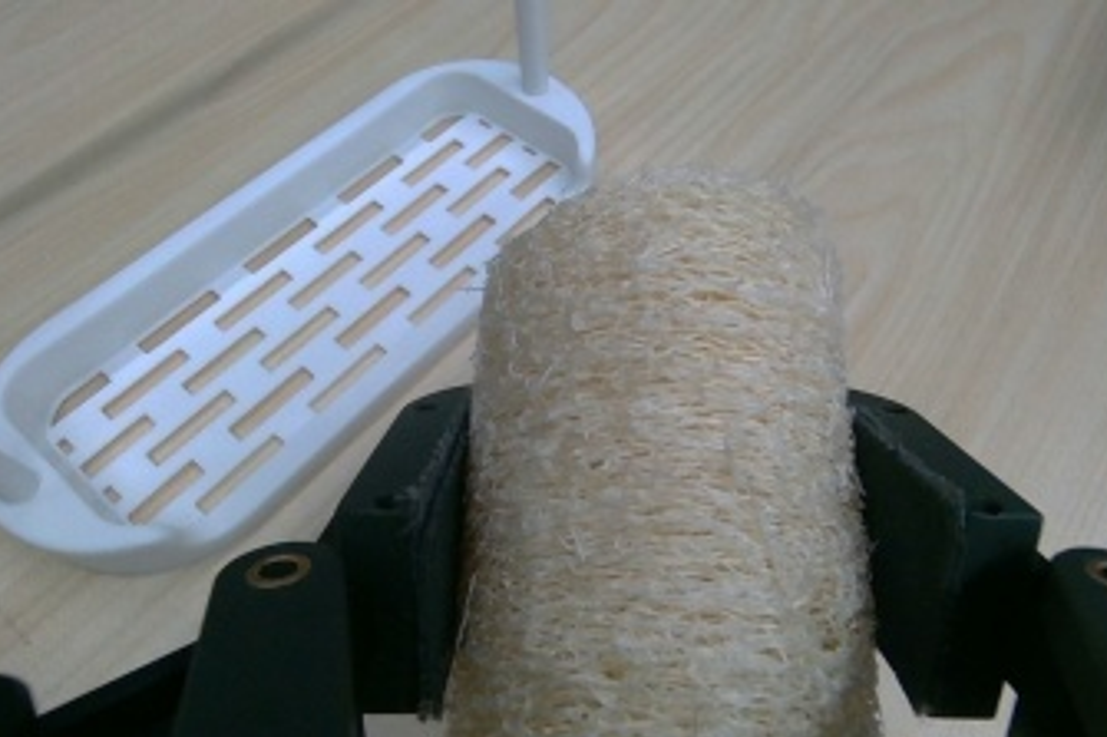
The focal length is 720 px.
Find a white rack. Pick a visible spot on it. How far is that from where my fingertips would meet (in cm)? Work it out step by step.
Where the fingertips would meet: at (649, 444), depth ≈ 11.4 cm
White rack: at (38, 355), depth ≈ 15.8 cm
Ahead = object depth - fingertip depth = 15.8 - 11.4 = 4.4 cm
Right of the fingertips ≈ -13.2 cm
Down from the fingertips ≈ -1.7 cm
Total distance = sqrt(ahead^2 + right^2 + down^2) = sqrt(4.4^2 + (-13.2)^2 + (-1.7)^2) = 14.0 cm
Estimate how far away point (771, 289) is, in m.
0.07
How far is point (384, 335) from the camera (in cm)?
17.8
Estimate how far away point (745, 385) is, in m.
0.06
